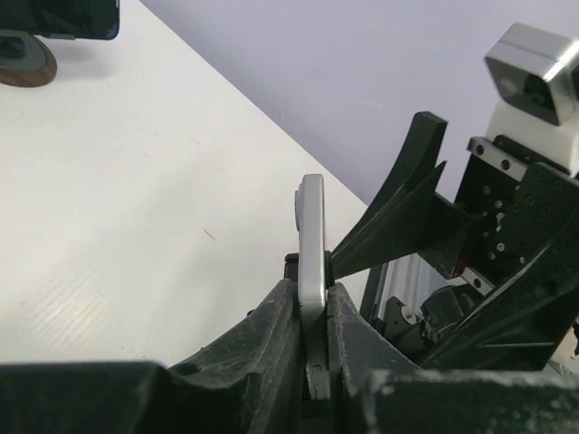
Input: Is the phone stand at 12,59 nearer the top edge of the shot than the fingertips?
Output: Yes.
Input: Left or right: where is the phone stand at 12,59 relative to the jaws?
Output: Hmm, left.
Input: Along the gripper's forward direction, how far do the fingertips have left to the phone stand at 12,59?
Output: 314 millimetres.
